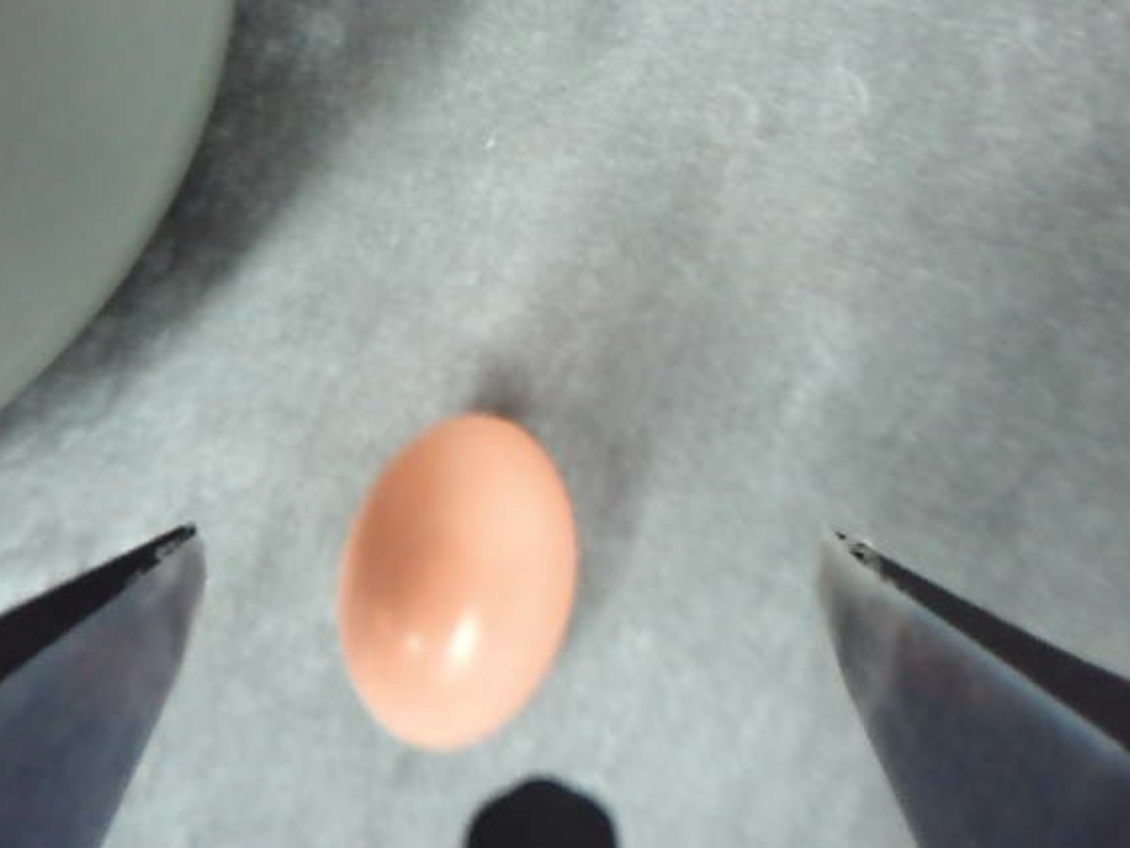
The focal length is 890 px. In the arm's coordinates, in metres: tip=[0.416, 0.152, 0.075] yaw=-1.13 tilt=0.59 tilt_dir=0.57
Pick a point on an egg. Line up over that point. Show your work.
Egg: at (459, 578)
Going straight down, the gripper lands at: (538, 554)
Error right in the image ~ -0.013 m
Error up in the image ~ -0.004 m
Image right, in the arm's axes = (cos(yaw), sin(yaw)) = (cos(-1.13), sin(-1.13)) = (0.427, -0.904)
Image up, in the arm's axes = (-sin(yaw), cos(yaw)) = (0.904, 0.427)
Move = error right * image right + error up * image up = -0.013 * (0.427, -0.904) + (-0.004) * (0.904, 0.427) = (-0.009, 0.010) m
Goal = tip + move = (0.416, 0.152) + (-0.009, 0.010) = (0.407, 0.162) m
Distance to move = sqrt((-0.009)**2 + 0.010**2) = 0.013 m
Lined up before the move (within 0.02 m)? 0.013 < 0.02, so yes
